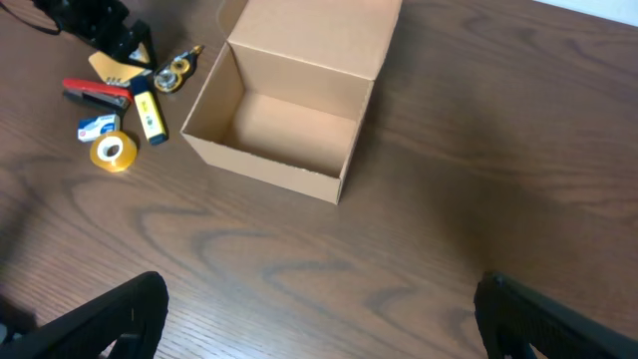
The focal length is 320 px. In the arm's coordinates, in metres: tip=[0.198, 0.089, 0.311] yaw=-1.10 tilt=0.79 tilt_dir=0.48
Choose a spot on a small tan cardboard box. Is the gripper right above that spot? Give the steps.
Small tan cardboard box: at (271, 129)
Spot straight below the gripper: (320, 300)
Gap right in the image ~ -0.072 m
Gap up in the image ~ 0.233 m
Image right, in the arm's axes = (cos(yaw), sin(yaw)) = (cos(-1.10), sin(-1.10)) = (0.454, -0.891)
Image up, in the arm's axes = (-sin(yaw), cos(yaw)) = (0.891, 0.454)
Move = gap right * image right + gap up * image up = -0.072 * (0.454, -0.891) + 0.233 * (0.891, 0.454) = (0.175, 0.170) m
Goal = tip + move = (0.198, 0.089) + (0.175, 0.170) = (0.373, 0.259) m
Distance to move = sqrt(0.175**2 + 0.170**2) = 0.244 m
Lined up (within 0.02 m)? 0.244 >= 0.02, so no
